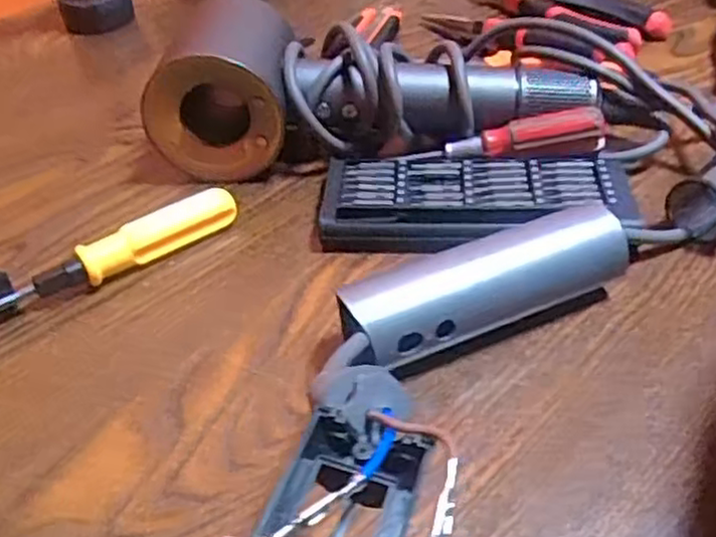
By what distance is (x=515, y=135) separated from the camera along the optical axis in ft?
1.309

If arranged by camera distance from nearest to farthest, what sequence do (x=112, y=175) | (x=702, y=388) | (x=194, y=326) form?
(x=702, y=388) < (x=194, y=326) < (x=112, y=175)

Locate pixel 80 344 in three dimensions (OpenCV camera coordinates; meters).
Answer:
(-0.124, 0.034, 0.331)

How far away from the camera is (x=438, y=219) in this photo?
0.368m

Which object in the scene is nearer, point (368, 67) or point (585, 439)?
point (585, 439)

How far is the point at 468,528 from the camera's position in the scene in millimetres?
258

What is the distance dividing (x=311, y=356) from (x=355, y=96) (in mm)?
159

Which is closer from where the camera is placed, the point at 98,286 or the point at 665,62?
the point at 98,286

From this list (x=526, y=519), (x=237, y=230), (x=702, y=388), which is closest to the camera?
(x=526, y=519)

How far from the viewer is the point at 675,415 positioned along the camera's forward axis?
28.7 cm

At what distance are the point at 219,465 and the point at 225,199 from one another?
0.494ft

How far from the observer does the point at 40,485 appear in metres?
0.278

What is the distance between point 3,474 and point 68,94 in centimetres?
30.3

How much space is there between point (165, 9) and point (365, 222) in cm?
34.3

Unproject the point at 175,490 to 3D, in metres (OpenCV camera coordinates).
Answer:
(-0.067, 0.082, 0.273)

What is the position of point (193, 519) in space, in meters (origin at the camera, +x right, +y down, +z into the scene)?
(-0.059, 0.090, 0.264)

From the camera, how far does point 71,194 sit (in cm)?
41.8

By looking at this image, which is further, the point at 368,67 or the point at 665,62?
the point at 665,62

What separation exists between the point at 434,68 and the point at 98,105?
0.230 metres

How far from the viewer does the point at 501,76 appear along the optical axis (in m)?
0.413

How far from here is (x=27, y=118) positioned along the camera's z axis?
480mm

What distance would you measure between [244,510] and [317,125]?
217mm

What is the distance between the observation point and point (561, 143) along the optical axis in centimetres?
39.4
